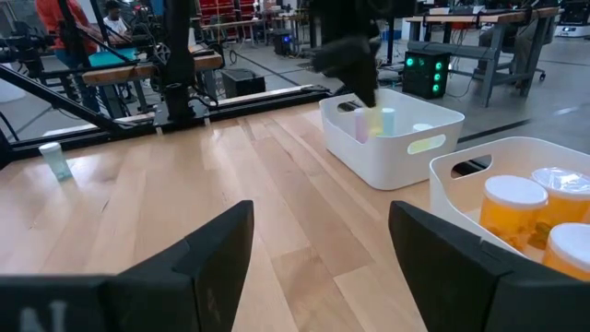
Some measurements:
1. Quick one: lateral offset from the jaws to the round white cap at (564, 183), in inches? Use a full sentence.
Lining my fingers up with the round white cap at (564, 183) takes a sideways move of 8.9 inches to the right.
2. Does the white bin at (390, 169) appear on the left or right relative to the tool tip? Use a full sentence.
Aligning the TCP with the white bin at (390, 169) requires a shift to the right.
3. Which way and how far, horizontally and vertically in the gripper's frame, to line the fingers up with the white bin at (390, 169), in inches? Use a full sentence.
To line the gripper up with the white bin at (390, 169) in its own frame, it should move 4.4 inches to the right and 3.1 inches down.
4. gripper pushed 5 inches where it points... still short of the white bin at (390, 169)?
yes
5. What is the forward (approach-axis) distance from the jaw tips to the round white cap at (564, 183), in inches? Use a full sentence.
Projected onto the approach axis, the distance from the fingertips to the round white cap at (564, 183) comes to 5.6 inches.
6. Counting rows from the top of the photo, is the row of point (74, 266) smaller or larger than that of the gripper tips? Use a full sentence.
The row number is larger for point (74, 266).
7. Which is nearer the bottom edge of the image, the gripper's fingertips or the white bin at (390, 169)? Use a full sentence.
The gripper's fingertips are closer to the bottom edge than the white bin at (390, 169).
